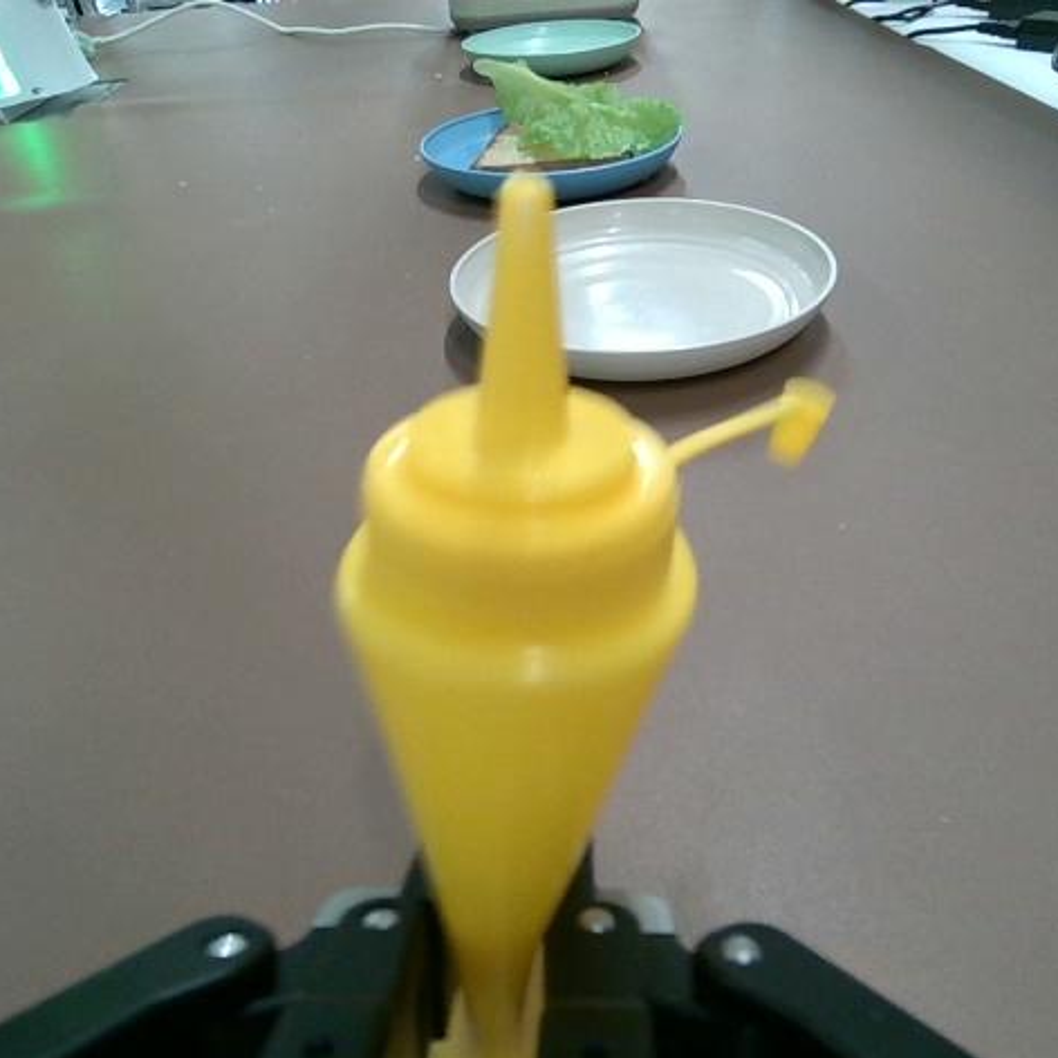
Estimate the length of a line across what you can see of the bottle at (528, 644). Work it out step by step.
Physical size ≈ 4.0 cm
Endpoints: (341, 560), (648, 698)
Size in pixels = √((648 − 341)² + (698 − 560)²) = 337 px
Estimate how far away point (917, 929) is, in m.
0.205
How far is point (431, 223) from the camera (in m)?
0.596
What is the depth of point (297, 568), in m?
0.322
